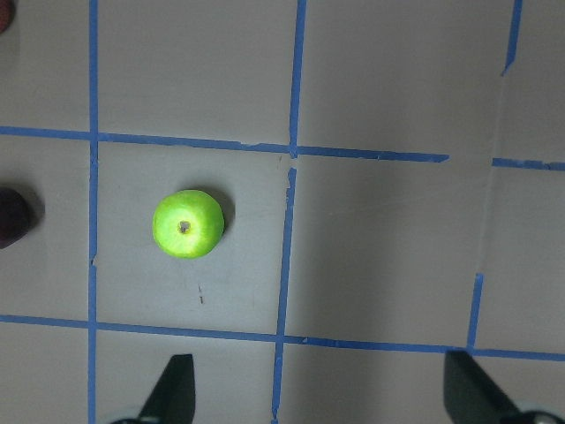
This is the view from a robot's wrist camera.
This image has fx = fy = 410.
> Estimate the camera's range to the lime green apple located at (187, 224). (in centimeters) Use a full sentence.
The range from the camera to the lime green apple located at (187, 224) is 43.1 centimetres.
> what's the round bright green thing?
a green apple
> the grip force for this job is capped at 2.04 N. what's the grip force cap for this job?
the grip force is capped at 2.04 N.
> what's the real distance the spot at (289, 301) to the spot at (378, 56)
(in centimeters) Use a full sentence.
The segment joining the spot at (289, 301) and the spot at (378, 56) has a length of 30.9 centimetres.
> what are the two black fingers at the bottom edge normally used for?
gripping and picking things up
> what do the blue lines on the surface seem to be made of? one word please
tape
